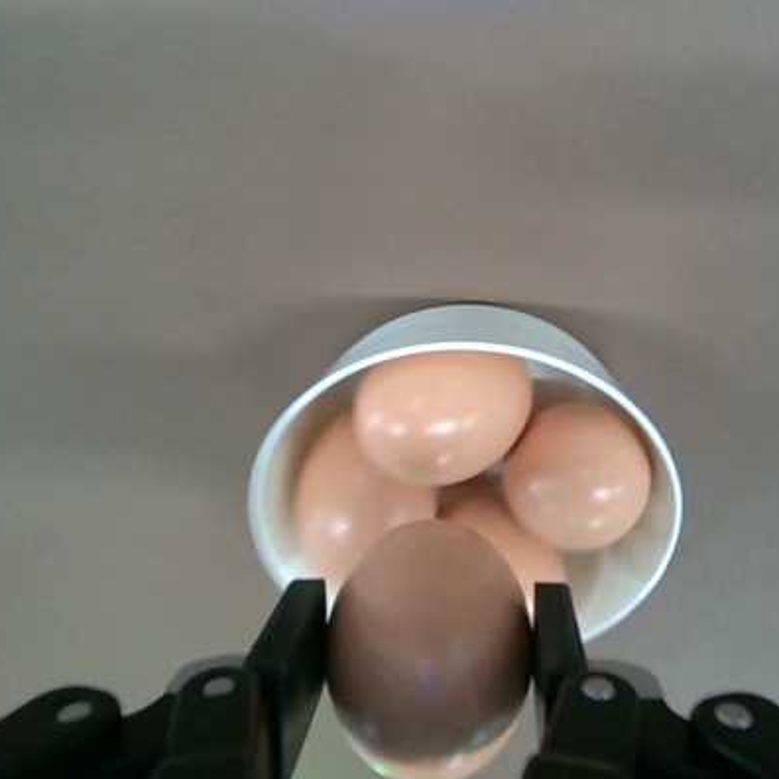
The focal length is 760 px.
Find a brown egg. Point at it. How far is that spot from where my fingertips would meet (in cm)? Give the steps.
Where the fingertips would meet: at (432, 624), depth ≈ 16.4 cm
Brown egg: at (441, 414), depth ≈ 19.6 cm
Forward = object depth − fingertip depth = 19.6 − 16.4 = 3.2 cm
Right of the fingertips ≈ 0.0 cm
Down from the fingertips ≈ -4.3 cm
Straight-line distance = √(forward² + right² + down²) = √(3.2² + 0.0² + (-4.3)²) = 5.4 cm
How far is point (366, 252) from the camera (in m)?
0.222
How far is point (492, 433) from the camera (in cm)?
20.2
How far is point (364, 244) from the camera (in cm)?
22.1
